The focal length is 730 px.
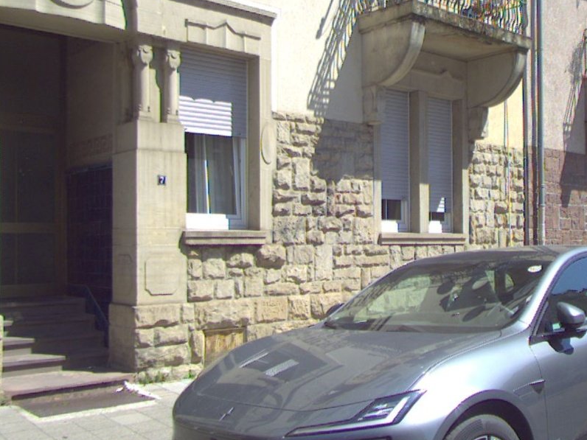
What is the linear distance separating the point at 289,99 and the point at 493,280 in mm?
4440

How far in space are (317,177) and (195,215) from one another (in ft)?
5.53

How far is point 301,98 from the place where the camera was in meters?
9.29

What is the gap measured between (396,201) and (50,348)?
543cm

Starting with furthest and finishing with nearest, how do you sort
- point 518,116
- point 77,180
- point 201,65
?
point 518,116
point 77,180
point 201,65

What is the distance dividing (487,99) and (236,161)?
4374 mm

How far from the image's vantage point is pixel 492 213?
38.3 ft

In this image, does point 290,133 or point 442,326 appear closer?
point 442,326

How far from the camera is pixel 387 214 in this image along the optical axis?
1107 cm

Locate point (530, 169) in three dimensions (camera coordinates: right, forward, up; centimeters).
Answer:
(408, 1240, 84)

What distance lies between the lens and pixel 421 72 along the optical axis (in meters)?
10.7

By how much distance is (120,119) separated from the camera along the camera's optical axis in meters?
8.30

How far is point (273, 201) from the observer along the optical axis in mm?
8937

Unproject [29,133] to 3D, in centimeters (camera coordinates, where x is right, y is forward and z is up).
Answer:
(-324, 918, 103)

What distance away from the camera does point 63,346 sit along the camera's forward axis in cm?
822

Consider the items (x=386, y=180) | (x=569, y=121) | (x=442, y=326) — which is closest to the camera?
(x=442, y=326)

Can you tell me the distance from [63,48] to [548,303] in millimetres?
7442

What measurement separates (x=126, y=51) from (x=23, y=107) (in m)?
1.75

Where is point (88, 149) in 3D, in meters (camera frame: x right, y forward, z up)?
(-2.46, 8.97, 0.81)

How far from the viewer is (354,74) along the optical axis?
9830mm

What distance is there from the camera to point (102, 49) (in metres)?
8.70

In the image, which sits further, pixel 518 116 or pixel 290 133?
pixel 518 116

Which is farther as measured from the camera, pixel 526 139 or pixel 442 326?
pixel 526 139
